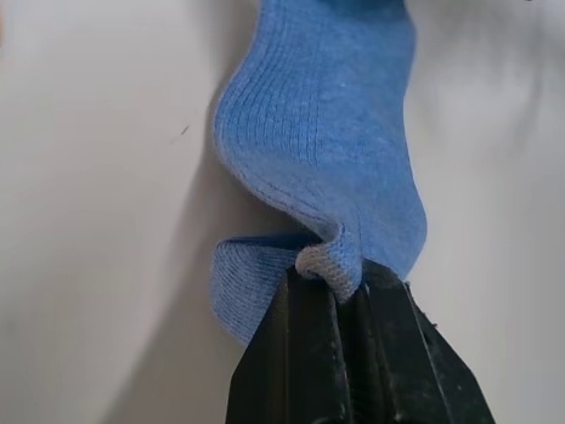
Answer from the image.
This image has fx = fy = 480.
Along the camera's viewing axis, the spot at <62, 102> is 126 millimetres out.
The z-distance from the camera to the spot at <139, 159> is 128 millimetres.
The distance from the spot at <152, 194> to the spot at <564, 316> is 164 millimetres.
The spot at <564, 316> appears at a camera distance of 186 millimetres.
